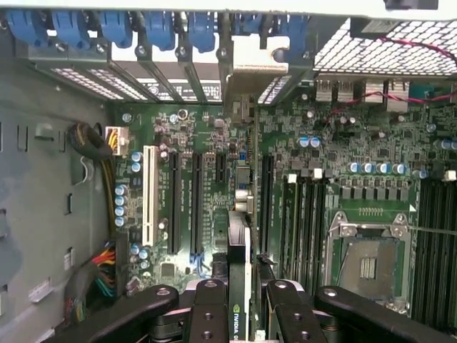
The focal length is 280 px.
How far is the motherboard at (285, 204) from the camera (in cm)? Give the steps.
True span ≈ 27.7 cm
Opposite edges: (116, 201), (430, 208)
Apparent span = sqrt((430 - 116)^2 + (208 - 201)^2) = 314 px
Distance from the camera = focal length * true span / apparent span = 280 * 27.7 / 314 = 24.7 cm
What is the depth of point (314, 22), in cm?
13.1
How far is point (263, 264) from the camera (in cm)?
13.9
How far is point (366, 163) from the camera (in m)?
0.242
